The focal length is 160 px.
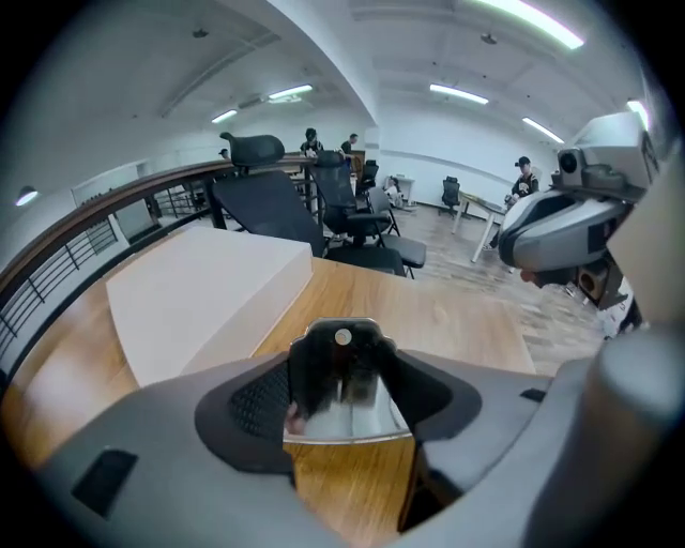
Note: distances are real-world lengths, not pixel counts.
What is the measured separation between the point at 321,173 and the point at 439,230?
8.113 ft

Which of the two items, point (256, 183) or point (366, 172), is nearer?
point (256, 183)

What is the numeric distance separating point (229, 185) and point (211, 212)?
1.021ft

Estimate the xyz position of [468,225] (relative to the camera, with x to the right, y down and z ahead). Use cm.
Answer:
(310.9, -119.0, 324.8)

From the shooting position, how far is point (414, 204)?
4.27 m

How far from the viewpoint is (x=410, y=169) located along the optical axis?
4057 millimetres

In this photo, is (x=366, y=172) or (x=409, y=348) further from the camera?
(x=366, y=172)

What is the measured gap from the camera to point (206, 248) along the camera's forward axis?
228mm

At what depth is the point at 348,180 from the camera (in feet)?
5.48

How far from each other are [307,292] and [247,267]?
0.09m

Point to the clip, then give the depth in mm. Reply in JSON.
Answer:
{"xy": [344, 374], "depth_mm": 83}

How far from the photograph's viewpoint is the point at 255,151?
21.22 inches

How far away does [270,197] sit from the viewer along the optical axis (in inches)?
26.89

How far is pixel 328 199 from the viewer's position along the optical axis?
4.831 feet

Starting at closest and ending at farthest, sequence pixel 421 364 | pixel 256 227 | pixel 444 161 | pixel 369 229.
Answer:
pixel 421 364
pixel 256 227
pixel 369 229
pixel 444 161

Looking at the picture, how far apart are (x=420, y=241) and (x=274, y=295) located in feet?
8.55

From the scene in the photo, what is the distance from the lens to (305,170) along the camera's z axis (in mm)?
1582

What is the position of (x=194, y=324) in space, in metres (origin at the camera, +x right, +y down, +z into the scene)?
(-0.134, 0.047, 0.115)
